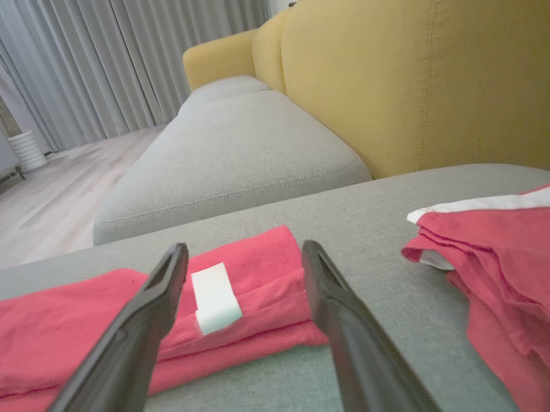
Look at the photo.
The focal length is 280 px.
camera to the spot at 486,145 distance pls
I need it in cm. Roughly is fine.
48 cm.
In terms of distance to the camera, which is greater: the spot at 494,15 or the spot at 341,53?
The spot at 341,53.
Range to the spot at 542,255 (cm)? Roughly is fine.
14 cm.
